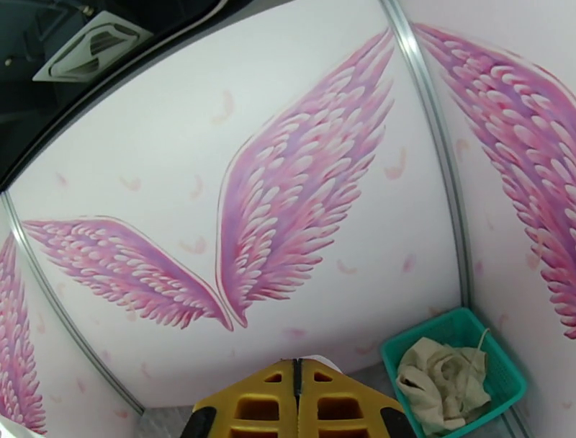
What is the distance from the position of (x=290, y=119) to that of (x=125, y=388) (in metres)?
1.072

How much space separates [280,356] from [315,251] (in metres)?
0.331

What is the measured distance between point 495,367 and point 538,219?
385mm

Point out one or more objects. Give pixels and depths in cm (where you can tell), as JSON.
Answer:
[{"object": "cream-beige garment", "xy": [439, 382], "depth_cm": 54.7}, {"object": "teal-green mesh basket", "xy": [502, 374]}]

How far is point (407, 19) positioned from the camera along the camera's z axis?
488mm

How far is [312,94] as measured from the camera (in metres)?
0.570

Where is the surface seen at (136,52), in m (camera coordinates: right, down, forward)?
(-1.573, -1.644, 2.291)

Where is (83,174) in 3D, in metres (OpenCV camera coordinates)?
(-0.535, -0.116, 0.610)

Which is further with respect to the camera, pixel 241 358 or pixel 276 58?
pixel 241 358

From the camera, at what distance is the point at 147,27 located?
2.103 meters

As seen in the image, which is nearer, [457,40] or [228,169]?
[457,40]

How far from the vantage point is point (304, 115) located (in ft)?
1.916

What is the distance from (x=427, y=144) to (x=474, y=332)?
47.6 centimetres

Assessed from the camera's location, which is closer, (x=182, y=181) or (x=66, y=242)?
(x=182, y=181)

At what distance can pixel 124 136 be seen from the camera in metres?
0.587

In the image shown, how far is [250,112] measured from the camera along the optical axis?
0.581m

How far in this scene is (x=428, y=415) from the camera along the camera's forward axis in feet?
1.536

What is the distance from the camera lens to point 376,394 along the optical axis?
6.6cm
